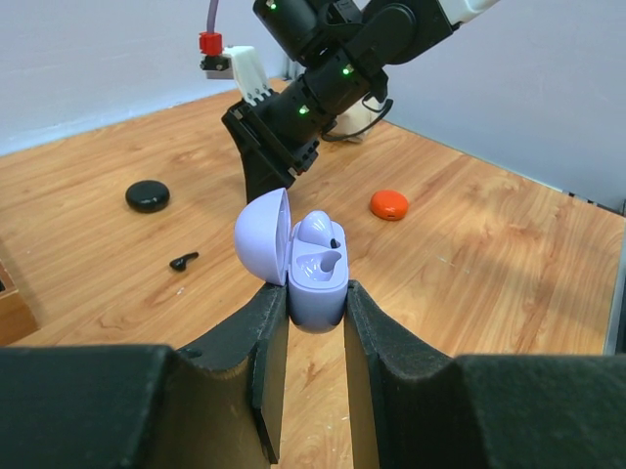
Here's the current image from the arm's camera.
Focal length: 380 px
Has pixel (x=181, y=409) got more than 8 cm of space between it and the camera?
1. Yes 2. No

2

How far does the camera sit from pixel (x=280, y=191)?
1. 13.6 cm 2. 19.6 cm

1

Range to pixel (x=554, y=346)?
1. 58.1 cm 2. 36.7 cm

2

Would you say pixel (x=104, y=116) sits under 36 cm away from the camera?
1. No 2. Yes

1

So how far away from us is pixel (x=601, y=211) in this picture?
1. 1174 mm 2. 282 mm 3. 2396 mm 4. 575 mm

4

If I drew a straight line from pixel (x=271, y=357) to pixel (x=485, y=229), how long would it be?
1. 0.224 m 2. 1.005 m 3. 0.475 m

3

